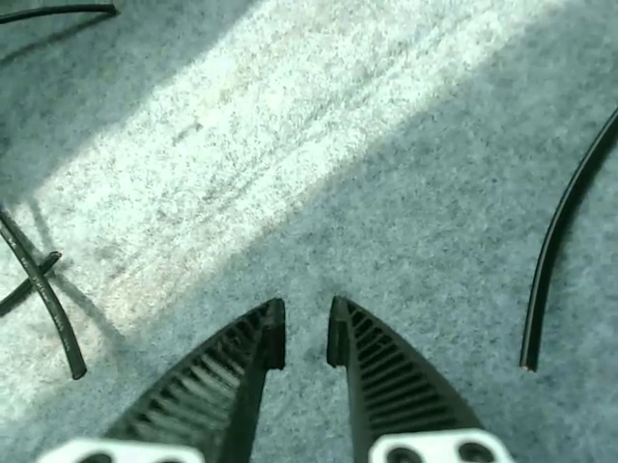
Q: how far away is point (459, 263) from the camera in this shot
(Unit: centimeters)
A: 15.7 centimeters.
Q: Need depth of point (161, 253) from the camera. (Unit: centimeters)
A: The camera is 18.2 centimeters from point (161, 253).
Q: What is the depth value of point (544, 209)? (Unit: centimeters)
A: About 15.6 centimeters.
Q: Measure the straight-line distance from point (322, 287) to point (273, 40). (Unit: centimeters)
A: Roughly 11.5 centimeters.
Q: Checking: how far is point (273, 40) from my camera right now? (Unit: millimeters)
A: 198 millimeters or so.
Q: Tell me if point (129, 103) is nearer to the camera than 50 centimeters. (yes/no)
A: yes
